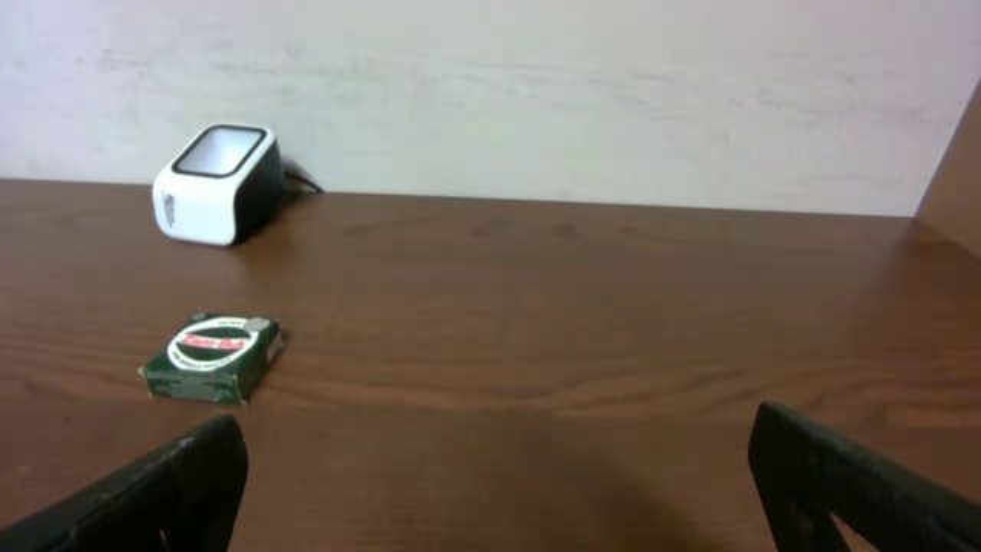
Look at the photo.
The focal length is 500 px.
1. Let me know the depth of the green ointment box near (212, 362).
~31.5cm.
2. Give the lateral move that would center the gripper on the green ointment box.
Left 17.5cm.
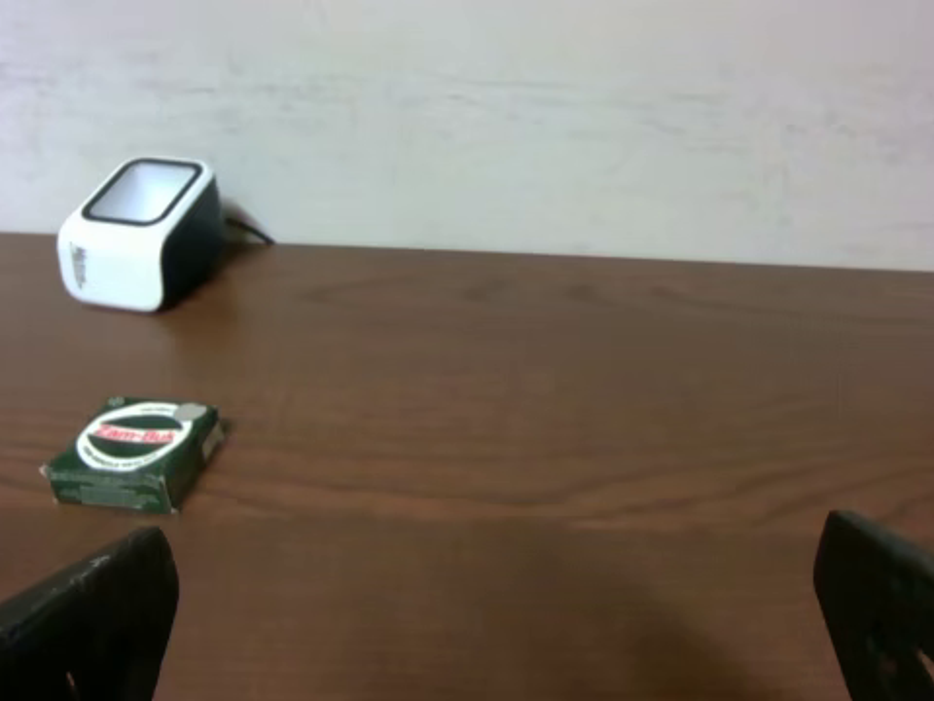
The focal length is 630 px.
3. Let me know the depth of the green ointment box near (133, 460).
~31.5cm.
4. Give the lateral move that would center the gripper on the green ointment box.
Left 17.5cm.
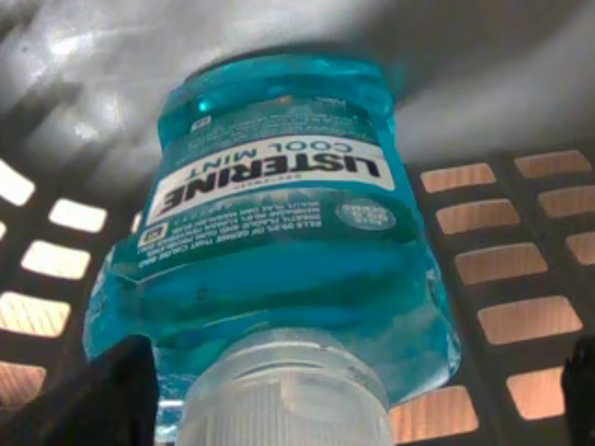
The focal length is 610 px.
5. Let me know the depth of the blue mouthwash bottle.
~11.0cm.
6. Give the lateral move that would center the gripper on the blue mouthwash bottle.
Left 1.3cm.
